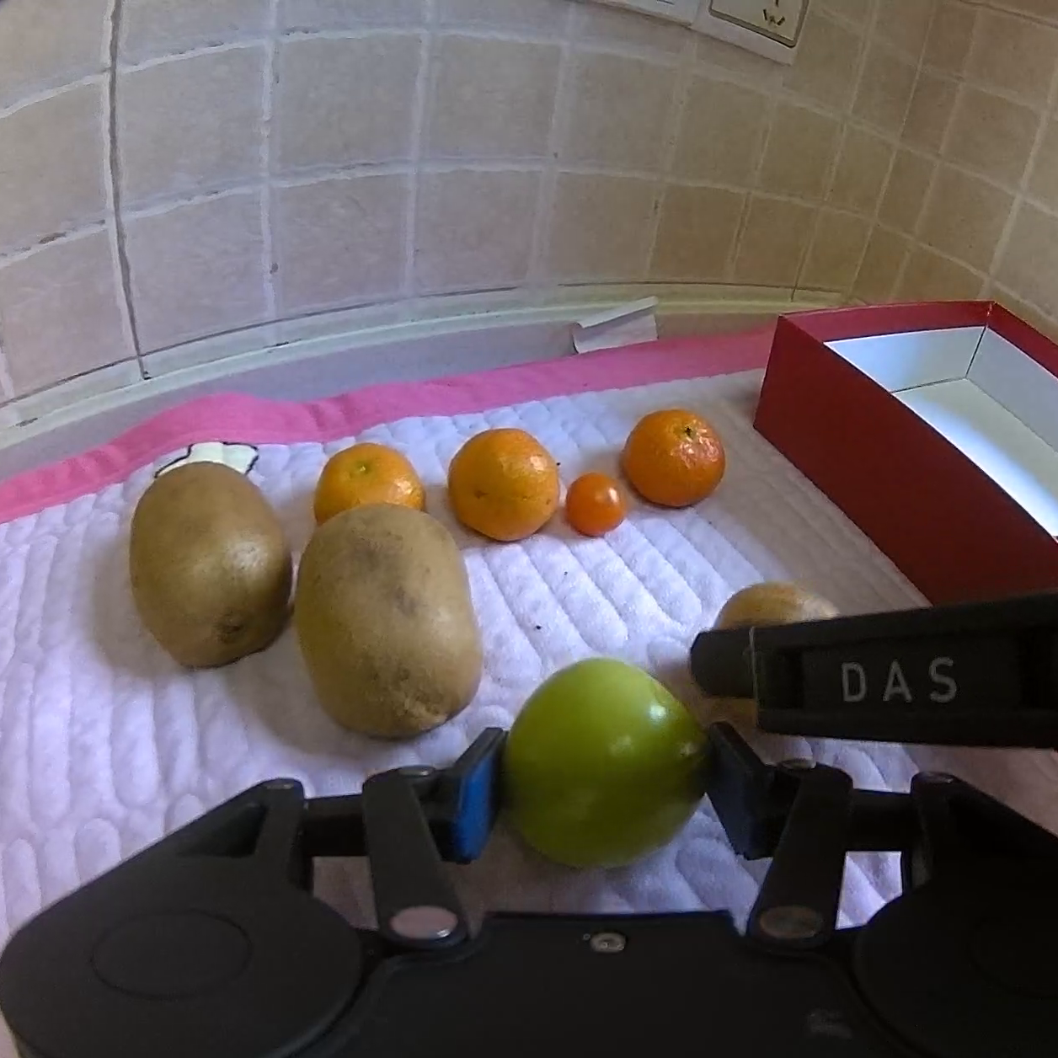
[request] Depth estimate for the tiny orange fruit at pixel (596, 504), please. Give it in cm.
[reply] 22.6cm
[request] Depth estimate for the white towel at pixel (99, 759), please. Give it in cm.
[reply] 12.8cm
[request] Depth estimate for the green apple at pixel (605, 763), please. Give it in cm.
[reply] 11.5cm
